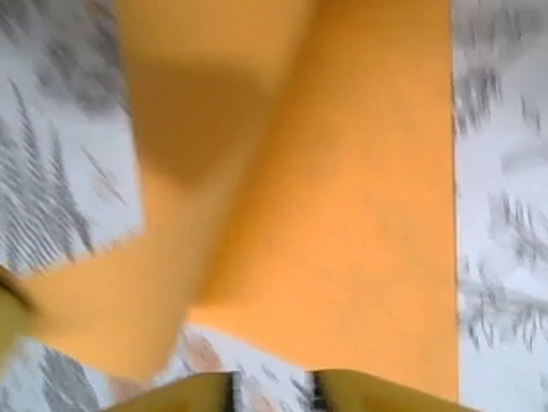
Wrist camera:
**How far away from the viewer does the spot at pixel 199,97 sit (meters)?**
~0.18 m

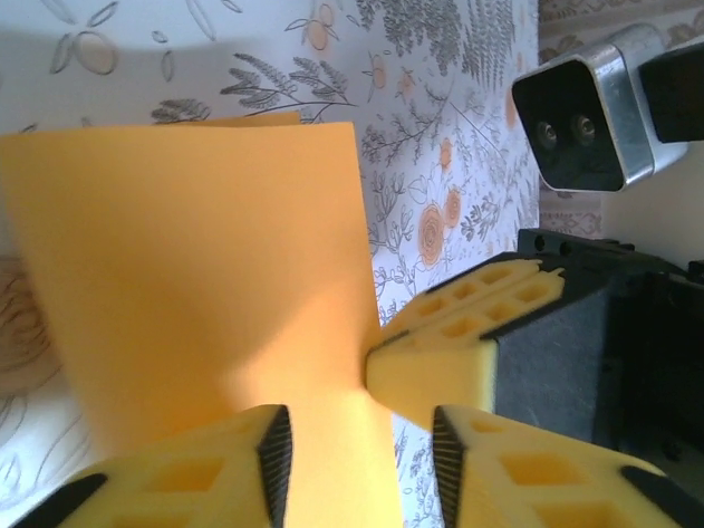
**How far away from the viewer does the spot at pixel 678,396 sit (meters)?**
~0.12 m

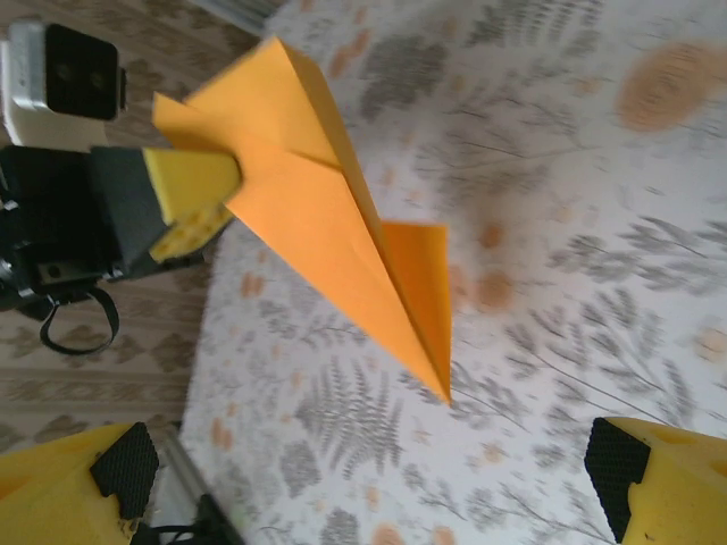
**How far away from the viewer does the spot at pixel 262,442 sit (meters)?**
~0.49 m

